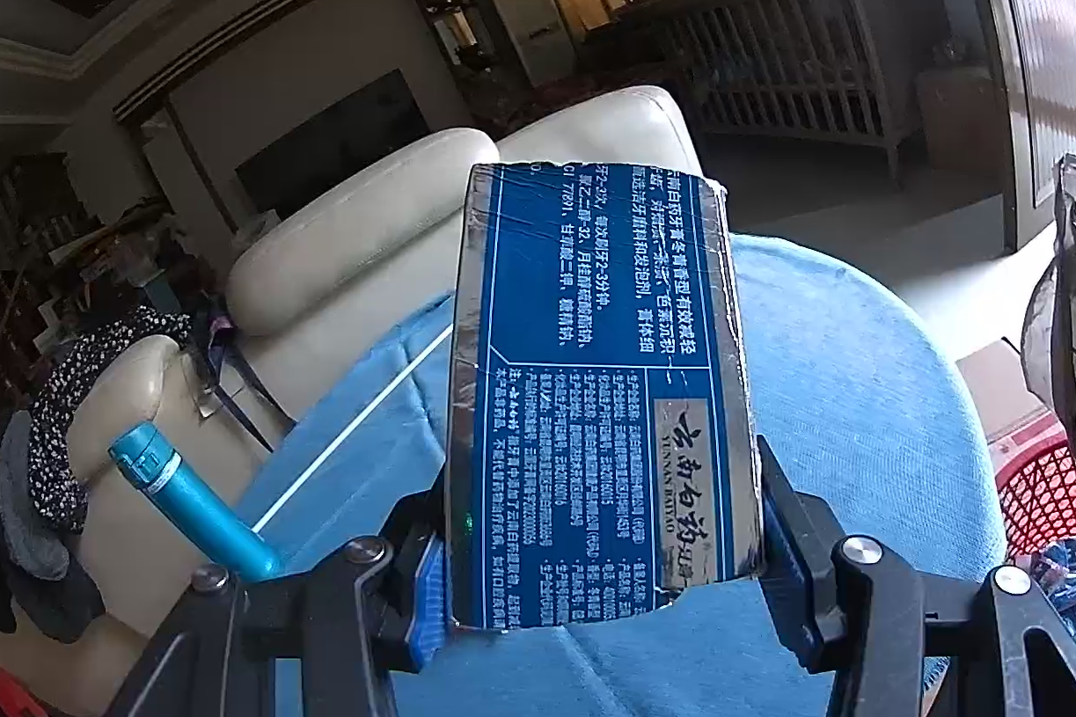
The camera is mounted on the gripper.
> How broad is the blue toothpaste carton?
About 0.051 metres
